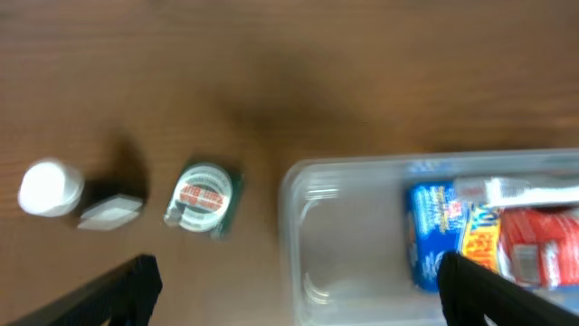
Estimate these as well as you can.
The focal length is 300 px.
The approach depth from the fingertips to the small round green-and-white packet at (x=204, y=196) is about 17 cm.
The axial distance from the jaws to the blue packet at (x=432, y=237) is 15 cm.
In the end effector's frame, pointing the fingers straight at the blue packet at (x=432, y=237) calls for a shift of 13 cm to the right and 11 cm down.
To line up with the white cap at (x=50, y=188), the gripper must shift left.
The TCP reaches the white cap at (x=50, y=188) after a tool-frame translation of 17 cm to the left, 3 cm down and 10 cm forward.
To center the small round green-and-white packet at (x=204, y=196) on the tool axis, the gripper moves 9 cm to the left and 8 cm down.
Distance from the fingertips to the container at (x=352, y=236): 22 cm.
